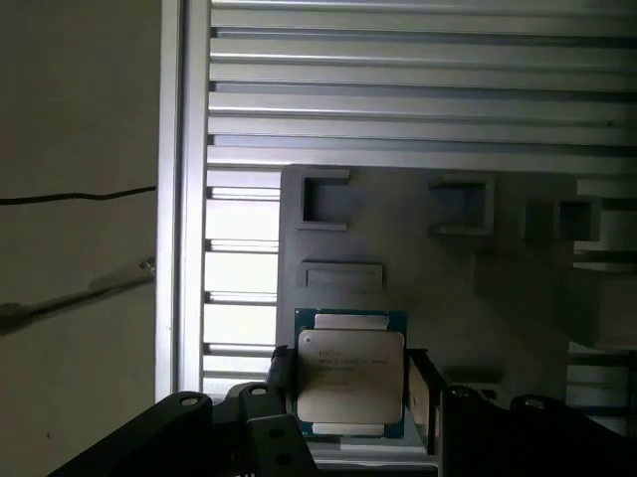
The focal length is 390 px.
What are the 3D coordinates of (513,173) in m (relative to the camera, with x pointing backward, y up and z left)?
(-0.288, 0.052, -0.142)

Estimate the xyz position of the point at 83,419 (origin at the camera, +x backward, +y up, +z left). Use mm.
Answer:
(-1166, -530, 708)

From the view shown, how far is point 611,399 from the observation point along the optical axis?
0.297 meters

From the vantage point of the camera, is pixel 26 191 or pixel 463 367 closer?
pixel 463 367

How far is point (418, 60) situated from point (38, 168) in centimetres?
121.0

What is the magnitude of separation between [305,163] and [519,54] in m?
0.178

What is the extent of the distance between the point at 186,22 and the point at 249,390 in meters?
0.285

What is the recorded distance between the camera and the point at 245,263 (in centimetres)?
29.7

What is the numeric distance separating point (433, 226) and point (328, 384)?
0.168m

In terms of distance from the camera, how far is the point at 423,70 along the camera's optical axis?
0.290 meters

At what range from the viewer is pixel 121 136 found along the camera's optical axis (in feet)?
3.662

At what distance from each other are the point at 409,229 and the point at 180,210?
17.4 cm

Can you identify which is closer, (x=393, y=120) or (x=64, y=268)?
(x=393, y=120)

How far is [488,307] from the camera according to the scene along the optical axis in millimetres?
290

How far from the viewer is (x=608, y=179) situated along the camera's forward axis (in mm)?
291

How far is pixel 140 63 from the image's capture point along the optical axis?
111.2 centimetres

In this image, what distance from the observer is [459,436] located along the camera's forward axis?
9.9 cm

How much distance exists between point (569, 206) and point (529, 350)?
0.361ft

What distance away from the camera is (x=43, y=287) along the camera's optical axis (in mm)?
1137

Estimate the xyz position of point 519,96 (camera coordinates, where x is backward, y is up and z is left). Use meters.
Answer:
(-0.290, 0.109, -0.148)

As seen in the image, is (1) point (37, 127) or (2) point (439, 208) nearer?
(2) point (439, 208)
